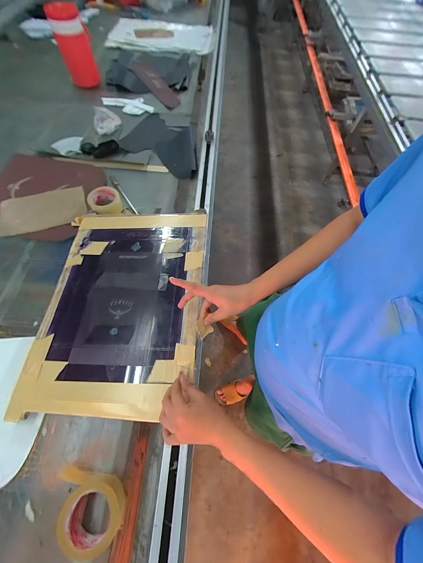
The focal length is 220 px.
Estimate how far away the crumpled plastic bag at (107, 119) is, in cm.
91.4
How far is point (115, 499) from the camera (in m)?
0.394
